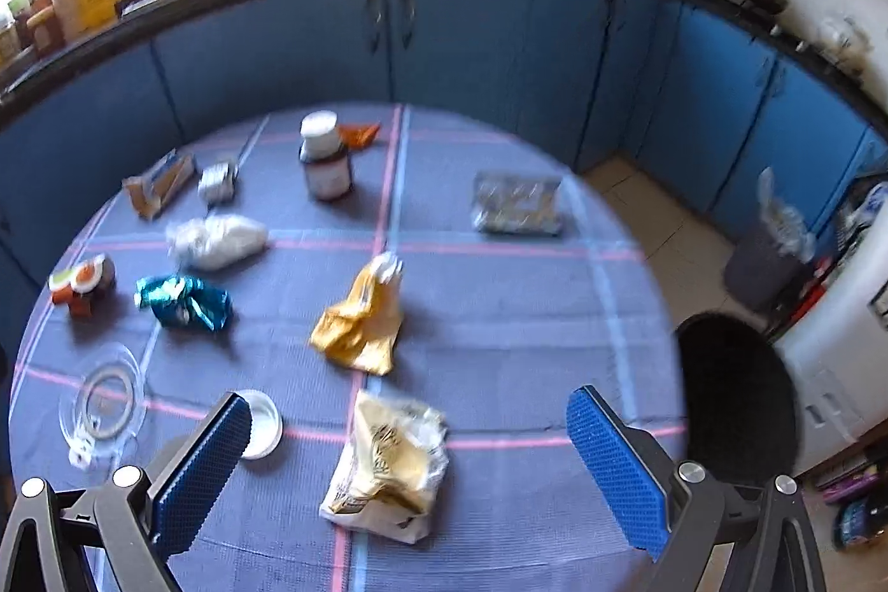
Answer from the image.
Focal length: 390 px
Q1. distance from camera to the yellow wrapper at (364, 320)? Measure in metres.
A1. 0.245 m.

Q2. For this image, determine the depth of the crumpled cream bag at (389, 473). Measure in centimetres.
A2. 17.3 cm.

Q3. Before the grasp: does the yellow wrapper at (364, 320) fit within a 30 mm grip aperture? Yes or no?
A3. No.

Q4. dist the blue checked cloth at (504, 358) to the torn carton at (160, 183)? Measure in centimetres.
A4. 36.1 cm.

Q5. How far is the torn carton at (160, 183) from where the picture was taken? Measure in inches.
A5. 13.2 in.

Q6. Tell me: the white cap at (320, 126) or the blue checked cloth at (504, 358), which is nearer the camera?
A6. The blue checked cloth.

